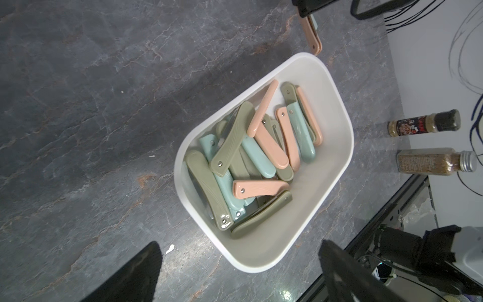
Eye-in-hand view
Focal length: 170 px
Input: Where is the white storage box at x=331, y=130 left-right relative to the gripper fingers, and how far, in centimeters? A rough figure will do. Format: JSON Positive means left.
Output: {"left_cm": -15}
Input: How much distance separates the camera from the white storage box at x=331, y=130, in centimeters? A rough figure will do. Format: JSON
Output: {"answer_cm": 27}
